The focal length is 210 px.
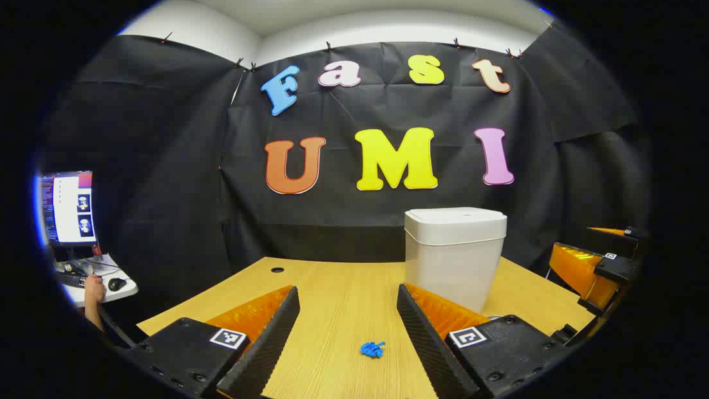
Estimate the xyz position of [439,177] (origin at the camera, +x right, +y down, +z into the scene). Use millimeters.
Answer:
(350, -106, 795)

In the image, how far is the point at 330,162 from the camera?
0.852 m

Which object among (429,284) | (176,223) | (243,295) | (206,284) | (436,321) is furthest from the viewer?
(206,284)

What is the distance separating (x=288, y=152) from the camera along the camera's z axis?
0.863 meters

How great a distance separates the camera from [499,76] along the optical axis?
0.737 metres

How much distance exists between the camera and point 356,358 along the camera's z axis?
0.261 m

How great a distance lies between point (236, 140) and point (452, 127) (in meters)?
1.032

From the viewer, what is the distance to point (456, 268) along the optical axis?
311 mm

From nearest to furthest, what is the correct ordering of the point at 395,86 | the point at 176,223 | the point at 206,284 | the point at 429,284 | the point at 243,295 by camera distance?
the point at 429,284, the point at 243,295, the point at 176,223, the point at 206,284, the point at 395,86

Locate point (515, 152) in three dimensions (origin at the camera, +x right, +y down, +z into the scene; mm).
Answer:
(752, -258, 723)

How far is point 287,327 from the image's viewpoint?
10.4cm

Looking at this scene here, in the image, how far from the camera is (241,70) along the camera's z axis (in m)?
0.893

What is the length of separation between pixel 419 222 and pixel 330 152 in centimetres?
62.8

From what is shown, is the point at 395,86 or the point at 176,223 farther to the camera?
the point at 395,86

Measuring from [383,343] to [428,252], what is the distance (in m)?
0.226

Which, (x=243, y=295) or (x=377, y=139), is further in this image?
(x=377, y=139)

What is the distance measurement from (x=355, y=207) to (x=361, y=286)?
1.169 ft

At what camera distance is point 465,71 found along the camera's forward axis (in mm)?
783

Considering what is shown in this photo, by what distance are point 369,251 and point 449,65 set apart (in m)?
1.165

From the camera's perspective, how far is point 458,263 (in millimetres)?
310

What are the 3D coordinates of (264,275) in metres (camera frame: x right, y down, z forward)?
(-0.310, 0.295, 0.614)

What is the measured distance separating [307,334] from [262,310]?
0.334 metres

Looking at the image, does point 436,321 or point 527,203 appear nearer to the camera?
point 436,321
